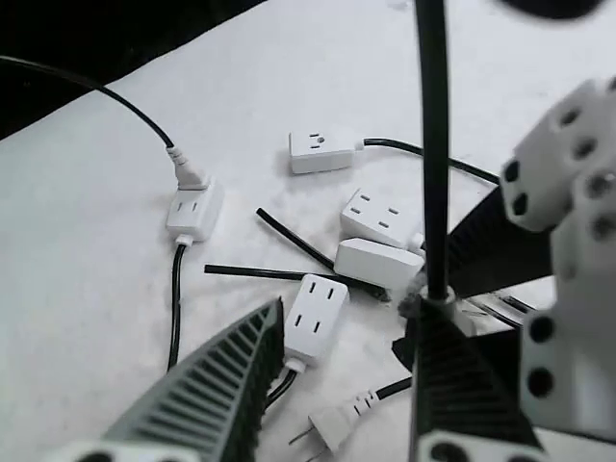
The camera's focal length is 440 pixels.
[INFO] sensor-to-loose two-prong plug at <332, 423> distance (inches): 8.8
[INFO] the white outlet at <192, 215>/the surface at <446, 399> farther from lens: white outlet at <192, 215>
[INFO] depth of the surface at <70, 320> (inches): 11.0
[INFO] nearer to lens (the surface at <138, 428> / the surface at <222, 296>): surface at <138, 428>
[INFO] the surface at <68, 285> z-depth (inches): 11.4
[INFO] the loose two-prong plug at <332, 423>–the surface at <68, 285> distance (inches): 7.6
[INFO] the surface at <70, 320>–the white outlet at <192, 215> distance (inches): 4.0
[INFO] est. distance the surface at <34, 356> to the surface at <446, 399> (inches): 10.7
